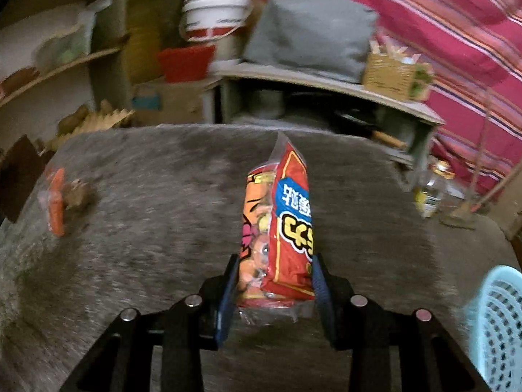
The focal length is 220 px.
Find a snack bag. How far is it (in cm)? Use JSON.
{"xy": [277, 251], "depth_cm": 10.9}
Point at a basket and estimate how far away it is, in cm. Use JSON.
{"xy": [182, 65], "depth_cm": 61.2}
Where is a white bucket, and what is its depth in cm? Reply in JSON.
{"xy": [214, 14], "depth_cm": 63.0}
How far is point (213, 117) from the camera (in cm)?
71.4
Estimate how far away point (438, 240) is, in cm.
89.0
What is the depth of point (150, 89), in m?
0.624
